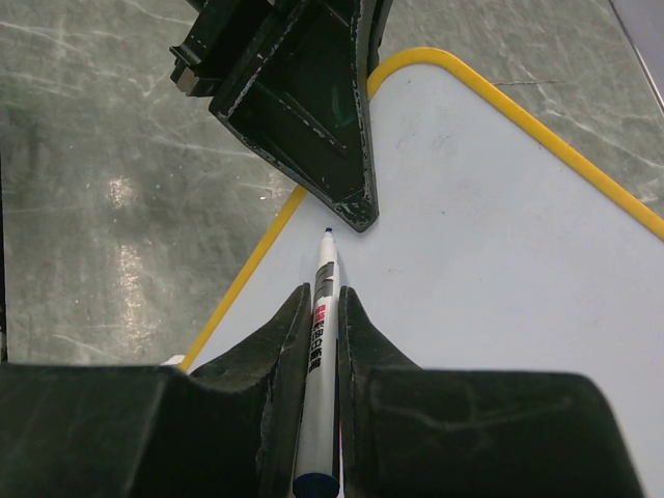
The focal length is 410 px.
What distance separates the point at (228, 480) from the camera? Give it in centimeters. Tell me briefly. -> Somewhere near 5.6 centimeters.
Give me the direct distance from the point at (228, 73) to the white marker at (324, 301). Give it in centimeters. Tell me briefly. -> roughly 10.1 centimeters
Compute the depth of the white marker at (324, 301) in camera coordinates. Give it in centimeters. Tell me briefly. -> It's 14.4 centimeters away.
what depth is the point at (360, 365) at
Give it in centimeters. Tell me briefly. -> Roughly 8.1 centimeters.
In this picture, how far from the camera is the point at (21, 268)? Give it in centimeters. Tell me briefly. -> Depth: 31.1 centimeters.
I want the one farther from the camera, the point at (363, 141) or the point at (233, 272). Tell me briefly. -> The point at (233, 272).
